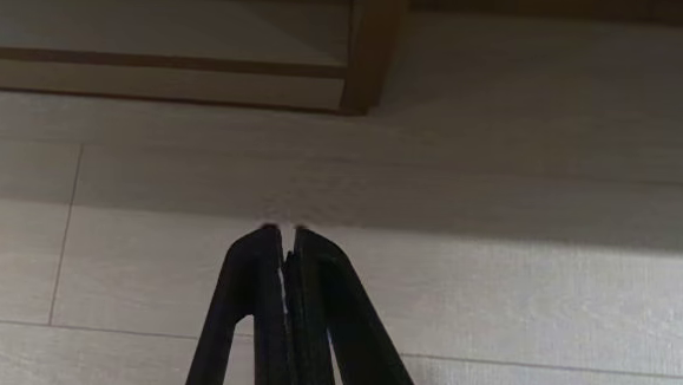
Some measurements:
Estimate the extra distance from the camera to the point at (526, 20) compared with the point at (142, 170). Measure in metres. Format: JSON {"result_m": 0.130}
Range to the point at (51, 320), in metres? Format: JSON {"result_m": 0.679}
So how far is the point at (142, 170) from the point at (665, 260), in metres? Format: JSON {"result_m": 0.512}
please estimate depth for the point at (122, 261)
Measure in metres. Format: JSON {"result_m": 0.714}
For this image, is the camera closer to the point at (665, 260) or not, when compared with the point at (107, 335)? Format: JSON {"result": false}
